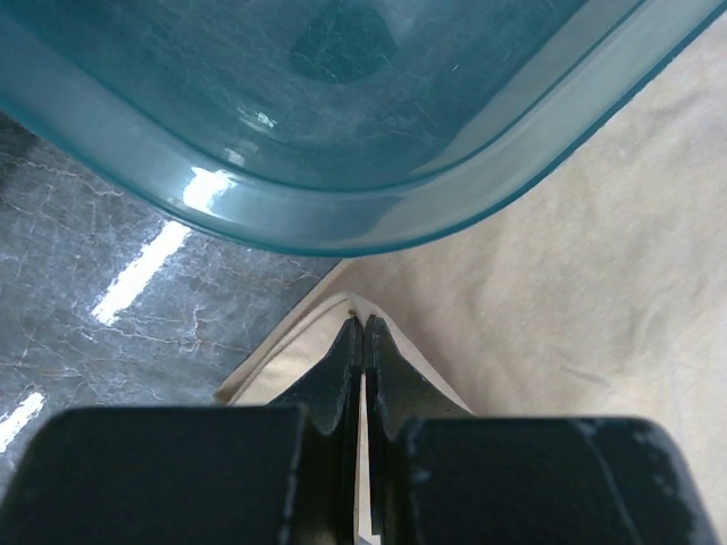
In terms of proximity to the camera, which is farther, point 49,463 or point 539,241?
point 539,241

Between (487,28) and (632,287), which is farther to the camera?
(632,287)

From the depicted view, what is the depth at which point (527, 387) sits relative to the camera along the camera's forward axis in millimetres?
211

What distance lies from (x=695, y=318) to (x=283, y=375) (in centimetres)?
19.7

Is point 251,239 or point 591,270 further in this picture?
point 591,270

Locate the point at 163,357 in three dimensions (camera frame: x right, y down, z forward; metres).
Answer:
(-0.089, 0.036, 0.190)

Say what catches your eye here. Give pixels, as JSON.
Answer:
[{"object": "clear teal bin", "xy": [341, 125]}]

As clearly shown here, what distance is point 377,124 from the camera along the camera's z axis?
17.3 cm

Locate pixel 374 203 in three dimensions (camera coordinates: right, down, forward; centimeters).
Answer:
(0.1, -1.7, 10.7)

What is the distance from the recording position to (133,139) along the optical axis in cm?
9.7

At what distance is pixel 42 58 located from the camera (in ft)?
0.30

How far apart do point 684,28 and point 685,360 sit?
0.580 ft

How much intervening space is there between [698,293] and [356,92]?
0.602 feet

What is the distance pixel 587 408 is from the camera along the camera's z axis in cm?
21.8

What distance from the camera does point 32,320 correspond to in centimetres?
18.0

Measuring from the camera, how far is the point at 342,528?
6.9 cm

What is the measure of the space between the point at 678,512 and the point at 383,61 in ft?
0.55

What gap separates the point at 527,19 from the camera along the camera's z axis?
168mm
